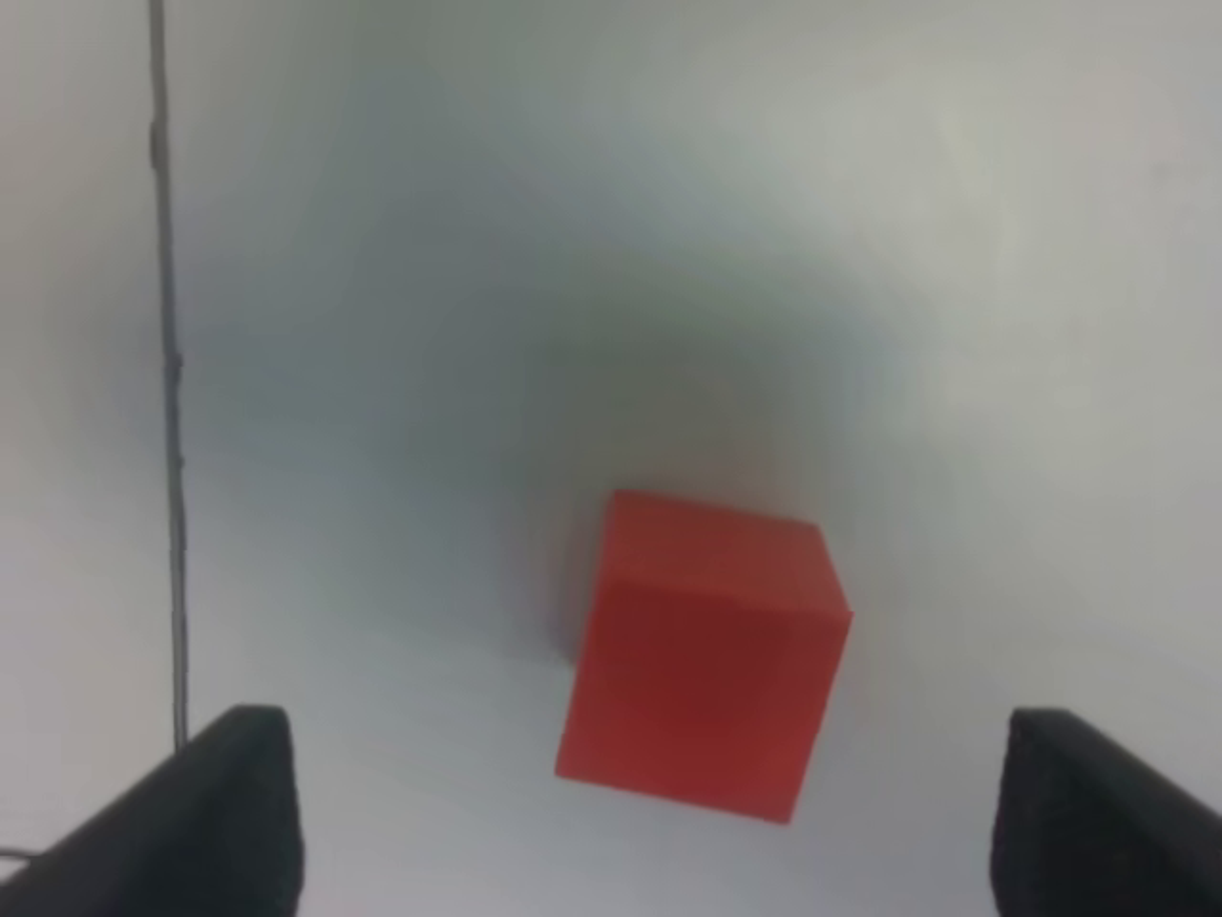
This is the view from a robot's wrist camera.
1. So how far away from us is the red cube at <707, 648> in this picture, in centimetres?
18.4
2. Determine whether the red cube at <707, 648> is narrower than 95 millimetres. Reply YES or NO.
YES
